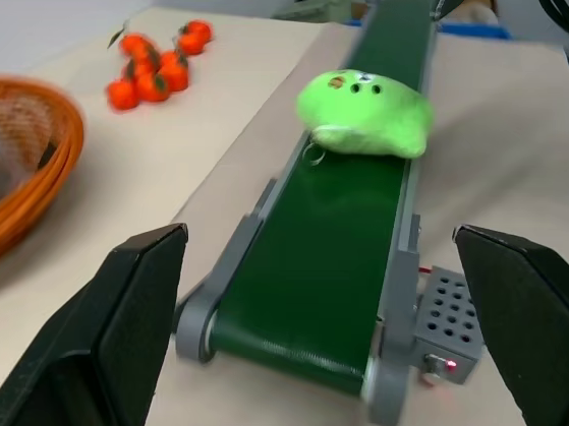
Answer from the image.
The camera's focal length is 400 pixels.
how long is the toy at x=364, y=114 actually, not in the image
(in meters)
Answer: 0.097
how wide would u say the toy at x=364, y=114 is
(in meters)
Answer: 0.058
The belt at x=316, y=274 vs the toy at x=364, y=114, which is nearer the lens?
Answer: belt
